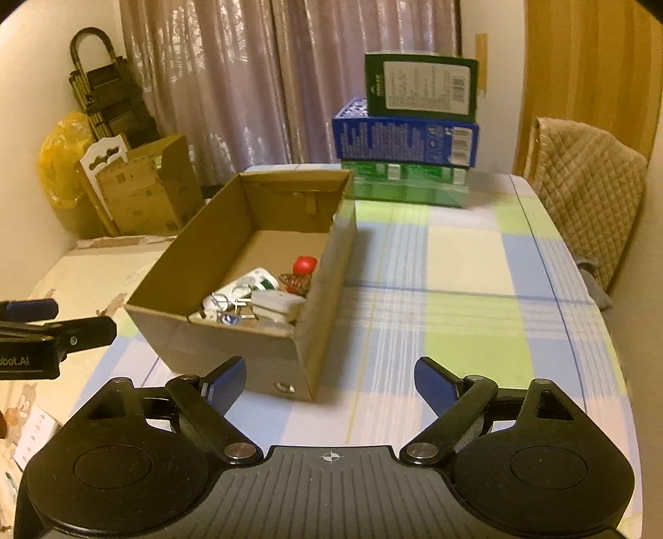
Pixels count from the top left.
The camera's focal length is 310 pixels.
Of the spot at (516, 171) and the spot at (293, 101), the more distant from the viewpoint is the spot at (293, 101).
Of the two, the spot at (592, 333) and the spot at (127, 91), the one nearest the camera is the spot at (592, 333).
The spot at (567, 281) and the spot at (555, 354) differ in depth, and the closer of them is the spot at (555, 354).
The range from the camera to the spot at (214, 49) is 48.6 inches.
